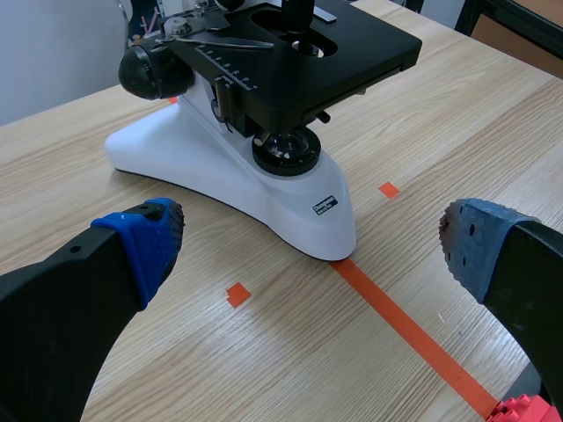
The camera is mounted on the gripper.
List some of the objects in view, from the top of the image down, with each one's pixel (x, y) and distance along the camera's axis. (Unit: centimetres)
- black and white microscope: [249, 78], 21.2 cm
- orange tape strip: [388, 189], 40.7 cm
- orange tape strip: [237, 294], 32.0 cm
- orange tape strip: [449, 369], 28.6 cm

